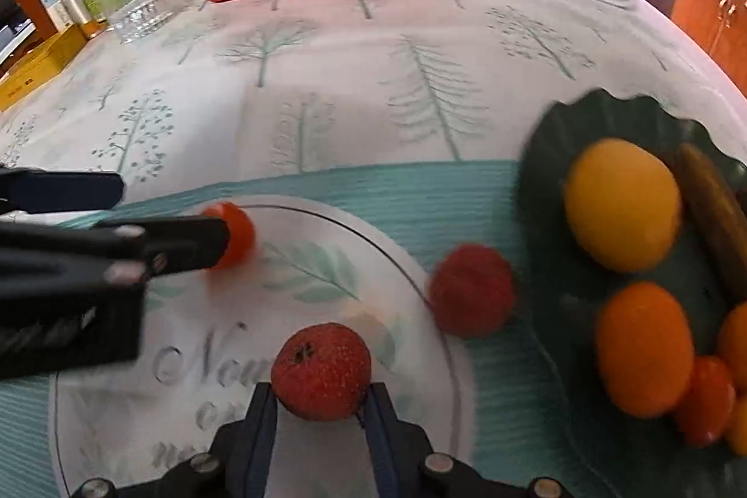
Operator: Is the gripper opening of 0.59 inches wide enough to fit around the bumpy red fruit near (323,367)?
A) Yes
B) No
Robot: B
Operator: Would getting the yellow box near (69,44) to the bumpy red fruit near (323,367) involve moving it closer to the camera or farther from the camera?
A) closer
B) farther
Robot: A
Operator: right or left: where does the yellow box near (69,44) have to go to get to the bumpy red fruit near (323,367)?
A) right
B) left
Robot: A
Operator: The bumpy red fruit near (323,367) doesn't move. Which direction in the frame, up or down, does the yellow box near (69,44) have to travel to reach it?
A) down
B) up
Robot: A
